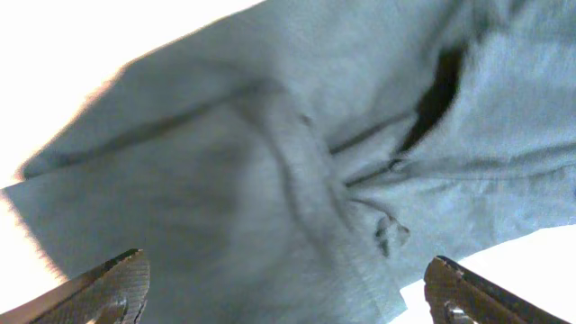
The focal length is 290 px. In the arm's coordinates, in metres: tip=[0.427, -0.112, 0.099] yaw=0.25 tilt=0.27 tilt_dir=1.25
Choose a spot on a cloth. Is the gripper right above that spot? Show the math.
Cloth: at (333, 143)
Spot straight below the gripper: (267, 190)
Gap right in the picture: about 0.047 m
Gap up in the picture: about 0.023 m
Picture right, in the arm's axes = (cos(yaw), sin(yaw)) = (cos(0.25), sin(0.25)) = (0.969, 0.247)
Picture up, in the arm's axes = (-sin(yaw), cos(yaw)) = (-0.247, 0.969)
Move = gap right * picture right + gap up * picture up = 0.047 * (0.969, 0.247) + 0.023 * (-0.247, 0.969) = (0.040, 0.034) m
Goal = tip + move = (0.427, -0.112) + (0.040, 0.034) = (0.467, -0.078) m
Distance to move = sqrt(0.040^2 + 0.034^2) = 0.052 m
Lined up (within 0.02 m)? 0.052 >= 0.02, so no
